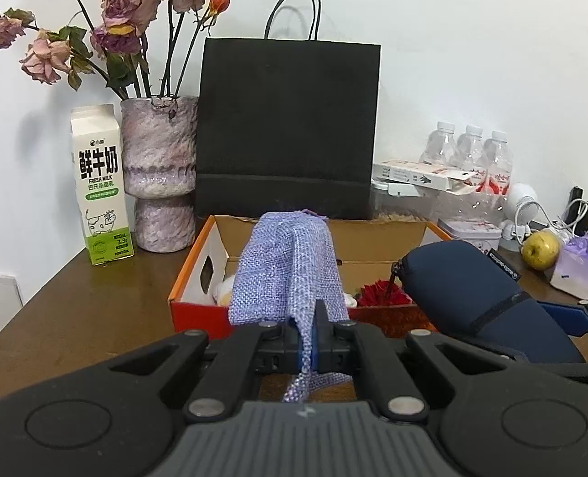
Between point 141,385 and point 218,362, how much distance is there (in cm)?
2.0

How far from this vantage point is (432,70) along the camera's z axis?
0.526 meters

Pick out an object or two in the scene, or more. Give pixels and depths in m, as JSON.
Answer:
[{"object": "purple woven pouch", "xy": [290, 266], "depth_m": 0.161}, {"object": "milk carton", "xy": [101, 180], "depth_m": 0.428}, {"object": "open orange cardboard box", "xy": [193, 266], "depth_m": 0.342}, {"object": "red flower", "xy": [381, 292], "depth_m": 0.363}, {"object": "black paper bag", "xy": [286, 126], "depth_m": 0.456}]

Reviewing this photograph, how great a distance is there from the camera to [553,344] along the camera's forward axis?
0.436ft

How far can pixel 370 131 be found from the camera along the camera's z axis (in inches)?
17.74

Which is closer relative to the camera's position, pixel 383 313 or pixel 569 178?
pixel 383 313

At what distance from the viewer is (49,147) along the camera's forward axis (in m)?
0.548

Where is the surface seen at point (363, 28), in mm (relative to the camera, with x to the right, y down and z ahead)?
(117, -363, 499)

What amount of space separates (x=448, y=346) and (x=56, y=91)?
742 mm

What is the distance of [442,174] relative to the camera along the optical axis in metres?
0.453

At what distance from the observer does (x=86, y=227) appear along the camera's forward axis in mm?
433

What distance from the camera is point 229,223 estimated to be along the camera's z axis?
0.481 meters

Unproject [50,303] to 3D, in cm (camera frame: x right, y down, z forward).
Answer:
(-31.7, 8.8, 35.5)

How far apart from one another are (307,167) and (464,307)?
35.0cm

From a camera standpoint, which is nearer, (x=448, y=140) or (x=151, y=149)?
(x=151, y=149)

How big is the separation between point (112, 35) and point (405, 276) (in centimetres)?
40.7

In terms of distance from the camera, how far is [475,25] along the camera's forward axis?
19.16 inches

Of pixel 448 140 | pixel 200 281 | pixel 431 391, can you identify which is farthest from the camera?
pixel 448 140
